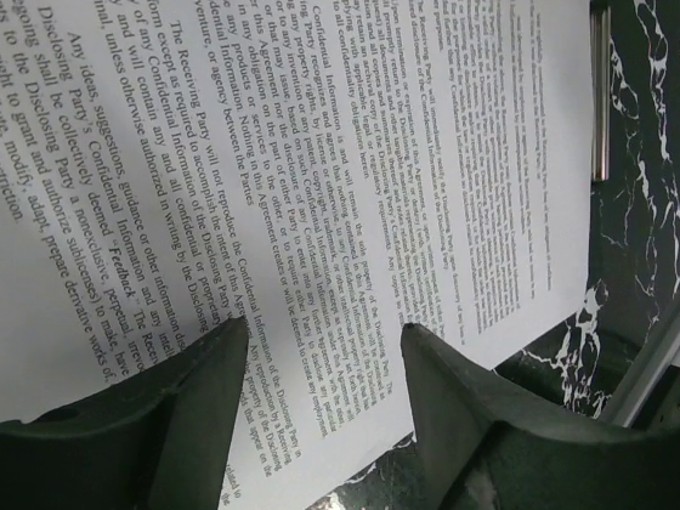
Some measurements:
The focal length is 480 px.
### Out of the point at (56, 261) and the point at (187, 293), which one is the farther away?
the point at (187, 293)

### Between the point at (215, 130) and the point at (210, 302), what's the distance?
roughly 5.2 centimeters

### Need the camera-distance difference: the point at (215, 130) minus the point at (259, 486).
roughly -2.8 centimeters

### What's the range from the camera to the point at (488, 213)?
roughly 22.0 centimeters

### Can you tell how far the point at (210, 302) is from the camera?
roughly 14.4 centimeters

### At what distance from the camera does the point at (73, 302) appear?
roughly 12.1 centimeters

